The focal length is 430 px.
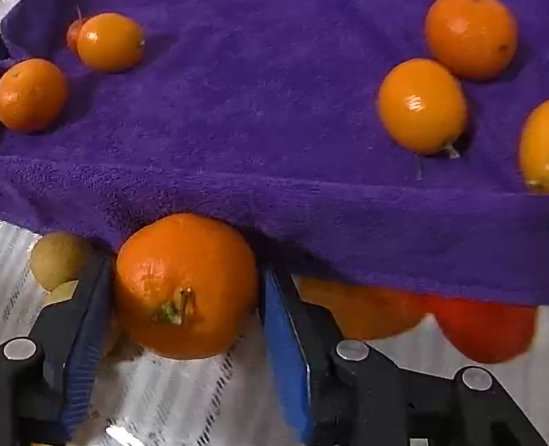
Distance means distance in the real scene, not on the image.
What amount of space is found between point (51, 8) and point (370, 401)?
0.28 meters

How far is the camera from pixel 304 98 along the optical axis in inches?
6.89

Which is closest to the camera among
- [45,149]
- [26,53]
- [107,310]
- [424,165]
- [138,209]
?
[107,310]

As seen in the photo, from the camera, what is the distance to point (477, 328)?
0.404 ft

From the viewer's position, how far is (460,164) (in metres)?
0.14

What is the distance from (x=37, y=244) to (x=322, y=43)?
15.3cm

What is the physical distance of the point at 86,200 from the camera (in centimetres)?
13.3

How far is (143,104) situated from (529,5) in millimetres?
209

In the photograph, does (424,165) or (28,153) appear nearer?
(424,165)

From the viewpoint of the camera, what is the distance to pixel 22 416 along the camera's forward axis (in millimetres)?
61

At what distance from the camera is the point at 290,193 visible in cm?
11.4

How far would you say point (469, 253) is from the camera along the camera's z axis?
0.11m

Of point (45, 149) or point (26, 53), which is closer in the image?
point (45, 149)

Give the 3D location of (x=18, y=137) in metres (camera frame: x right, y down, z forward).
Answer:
(-0.132, -0.042, 0.191)

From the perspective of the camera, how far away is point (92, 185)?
0.13m

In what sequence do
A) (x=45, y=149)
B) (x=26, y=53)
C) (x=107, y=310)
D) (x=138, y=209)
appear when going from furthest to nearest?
(x=26, y=53)
(x=45, y=149)
(x=138, y=209)
(x=107, y=310)

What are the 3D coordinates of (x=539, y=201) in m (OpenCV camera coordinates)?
(0.072, -0.003, 0.099)

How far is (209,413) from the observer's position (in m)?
0.12

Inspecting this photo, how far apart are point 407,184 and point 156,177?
3.36 inches

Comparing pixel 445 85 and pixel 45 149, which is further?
pixel 45 149

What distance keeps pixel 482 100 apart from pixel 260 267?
114 millimetres

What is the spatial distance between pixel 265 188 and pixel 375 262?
4.0 cm

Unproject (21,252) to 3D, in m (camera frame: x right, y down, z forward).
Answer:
(-0.108, 0.016, 0.163)
